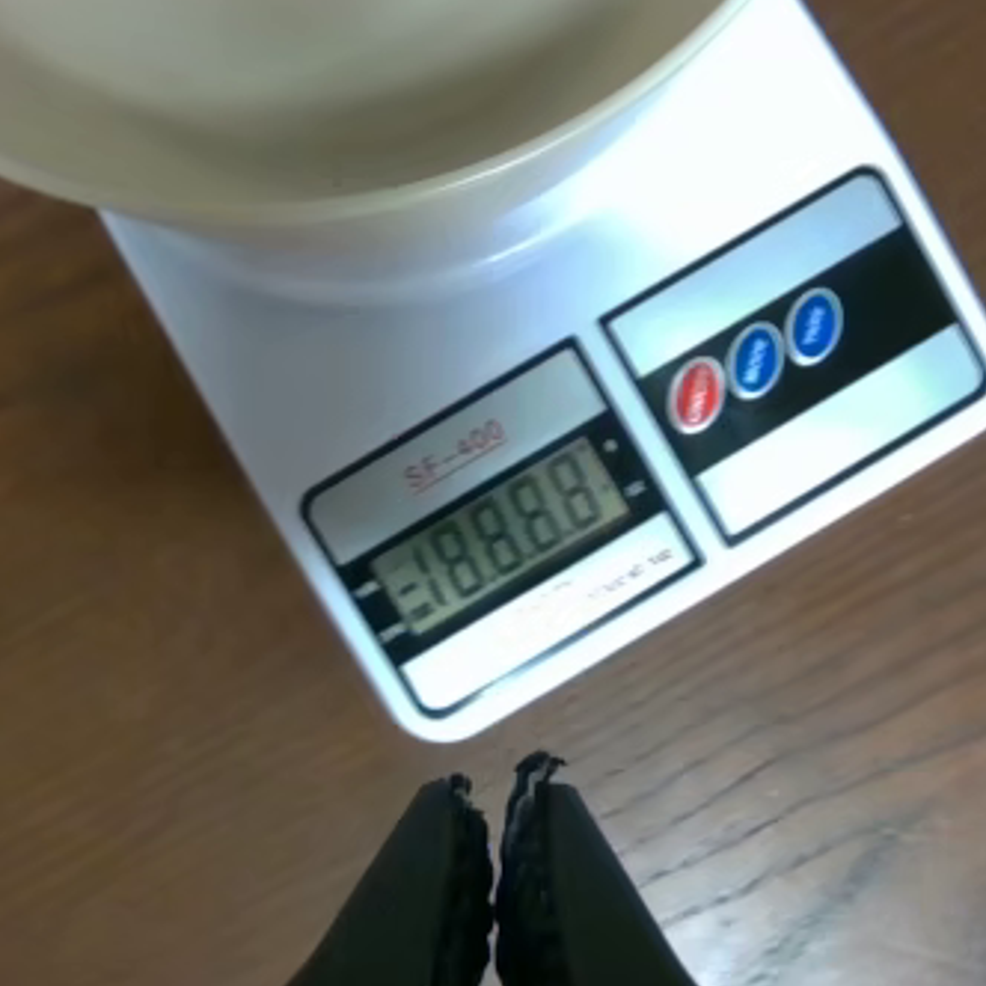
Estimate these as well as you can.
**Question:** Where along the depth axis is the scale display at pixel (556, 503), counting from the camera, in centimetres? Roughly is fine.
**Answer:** Its depth is about 20 cm.

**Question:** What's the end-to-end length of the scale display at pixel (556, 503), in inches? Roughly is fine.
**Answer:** Around 2 in, longest side.

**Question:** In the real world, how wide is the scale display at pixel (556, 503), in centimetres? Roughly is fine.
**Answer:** Somewhere near 2 cm.

